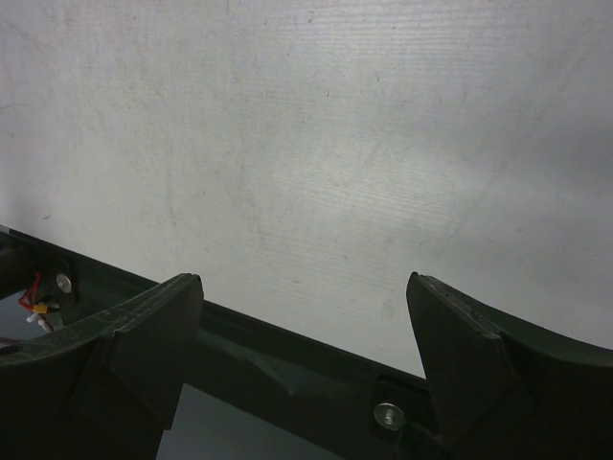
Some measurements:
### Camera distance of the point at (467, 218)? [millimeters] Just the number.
265

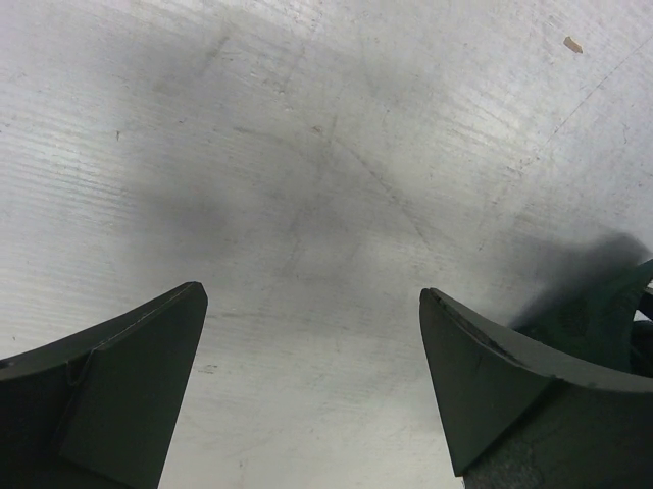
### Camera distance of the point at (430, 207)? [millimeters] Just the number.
198

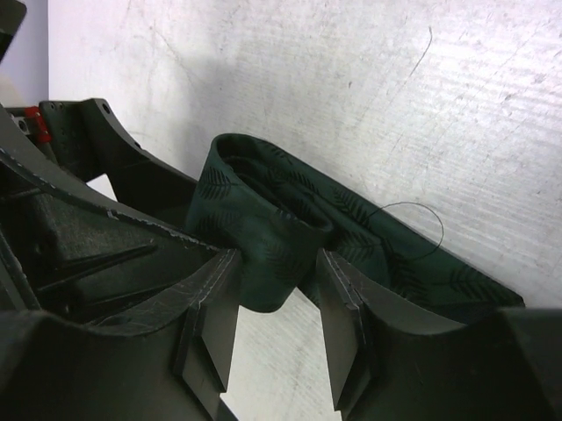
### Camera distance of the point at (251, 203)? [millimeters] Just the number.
162

